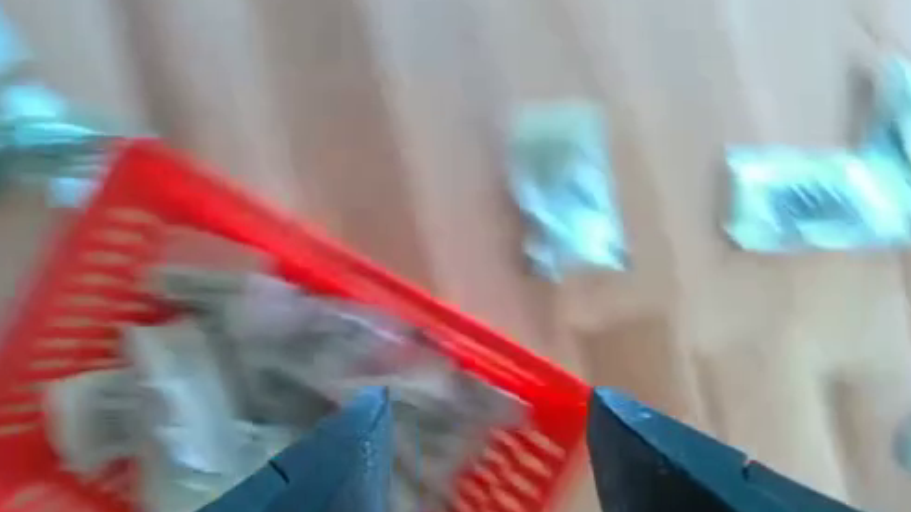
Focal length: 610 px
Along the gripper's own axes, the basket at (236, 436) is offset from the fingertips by 75 mm left, 49 mm down and 67 mm forward.
